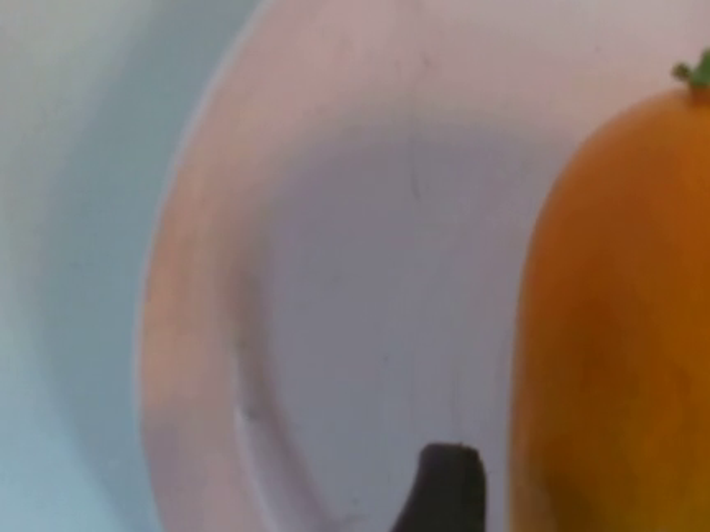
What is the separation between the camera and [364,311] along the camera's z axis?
0.542ft

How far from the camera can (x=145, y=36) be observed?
0.161 metres

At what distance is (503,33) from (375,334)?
0.053 meters

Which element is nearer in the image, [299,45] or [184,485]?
[299,45]

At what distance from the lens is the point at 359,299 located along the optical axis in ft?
0.541

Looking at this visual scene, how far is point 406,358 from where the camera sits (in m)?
0.167

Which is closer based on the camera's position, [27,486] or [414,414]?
[414,414]

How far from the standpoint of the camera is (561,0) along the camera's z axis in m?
0.144

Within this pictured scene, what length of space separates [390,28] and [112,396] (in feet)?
0.279

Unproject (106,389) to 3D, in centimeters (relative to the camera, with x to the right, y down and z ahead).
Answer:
(-4.5, 2.3, 18.3)

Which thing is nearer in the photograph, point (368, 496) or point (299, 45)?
point (299, 45)

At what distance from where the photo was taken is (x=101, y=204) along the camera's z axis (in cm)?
17.2

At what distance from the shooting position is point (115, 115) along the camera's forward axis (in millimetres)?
166

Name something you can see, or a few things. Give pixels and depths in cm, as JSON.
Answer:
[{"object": "pink plate", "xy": [365, 253], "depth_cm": 16.2}]

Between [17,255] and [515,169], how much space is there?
0.088 m

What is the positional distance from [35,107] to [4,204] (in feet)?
0.061

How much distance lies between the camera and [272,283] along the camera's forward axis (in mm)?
164

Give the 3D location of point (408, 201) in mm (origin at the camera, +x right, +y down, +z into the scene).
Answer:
(8, -10, 158)
